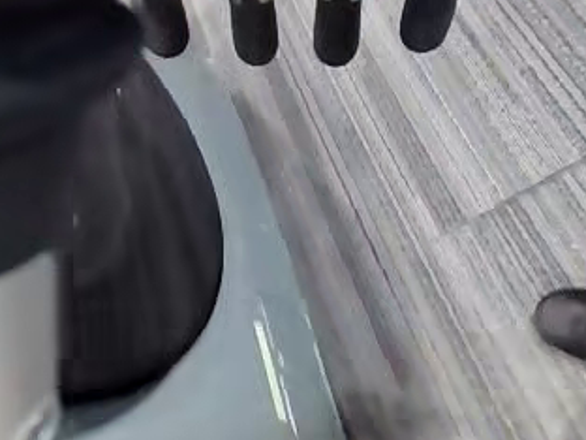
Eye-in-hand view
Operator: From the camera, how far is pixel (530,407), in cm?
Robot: Close to 52 cm.
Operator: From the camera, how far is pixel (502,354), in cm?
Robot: Close to 54 cm.
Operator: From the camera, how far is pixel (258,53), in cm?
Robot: Close to 20 cm.
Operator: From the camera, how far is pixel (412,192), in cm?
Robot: Close to 61 cm.
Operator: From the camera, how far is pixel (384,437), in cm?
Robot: Close to 56 cm.
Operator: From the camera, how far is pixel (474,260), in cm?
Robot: Close to 56 cm.
